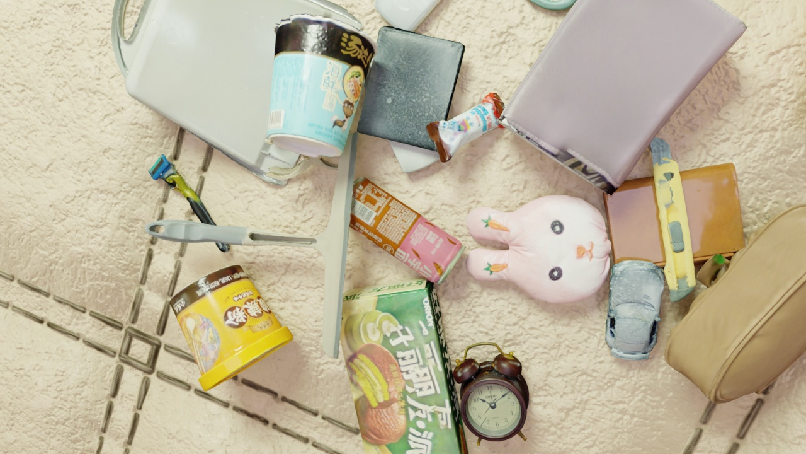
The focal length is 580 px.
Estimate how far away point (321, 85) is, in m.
0.545
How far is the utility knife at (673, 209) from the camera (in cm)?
60.0
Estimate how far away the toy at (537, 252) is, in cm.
64.2
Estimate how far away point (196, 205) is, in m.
0.717
